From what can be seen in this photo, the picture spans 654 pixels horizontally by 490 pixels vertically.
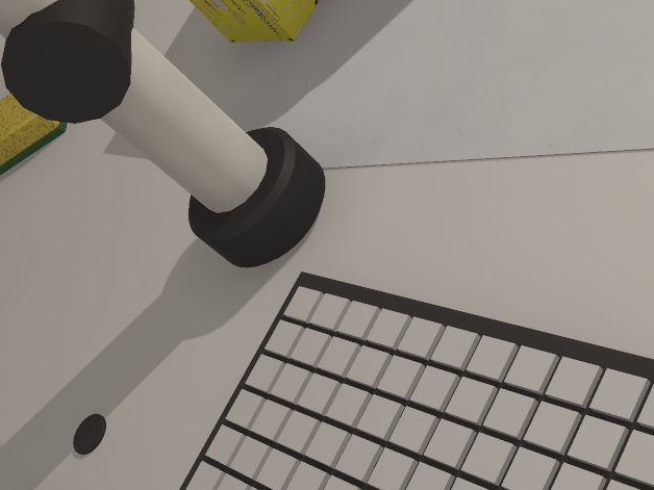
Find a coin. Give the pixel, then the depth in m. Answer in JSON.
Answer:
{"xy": [90, 434], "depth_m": 0.561}

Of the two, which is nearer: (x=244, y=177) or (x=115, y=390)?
(x=244, y=177)

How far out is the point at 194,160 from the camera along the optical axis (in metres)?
0.508

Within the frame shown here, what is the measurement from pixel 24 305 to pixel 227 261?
0.609ft

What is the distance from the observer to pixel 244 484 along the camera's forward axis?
17.76 inches

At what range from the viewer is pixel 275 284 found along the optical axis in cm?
53.9

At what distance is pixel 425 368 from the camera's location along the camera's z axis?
0.425 meters

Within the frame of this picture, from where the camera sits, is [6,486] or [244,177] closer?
[244,177]

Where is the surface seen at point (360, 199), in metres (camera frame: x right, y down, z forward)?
(0.017, -0.024, 0.535)

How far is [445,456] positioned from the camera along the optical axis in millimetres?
396

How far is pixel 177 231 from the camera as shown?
62.0 cm

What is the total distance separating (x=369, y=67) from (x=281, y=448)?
241 mm

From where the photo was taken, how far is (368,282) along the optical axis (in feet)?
1.634

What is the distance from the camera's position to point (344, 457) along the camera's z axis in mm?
426

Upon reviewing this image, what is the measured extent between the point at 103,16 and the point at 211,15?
0.782 ft

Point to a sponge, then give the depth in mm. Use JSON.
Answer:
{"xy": [7, 137], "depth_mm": 786}

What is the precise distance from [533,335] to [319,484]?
0.107 metres

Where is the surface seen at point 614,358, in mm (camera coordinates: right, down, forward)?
(105, 41, 379)
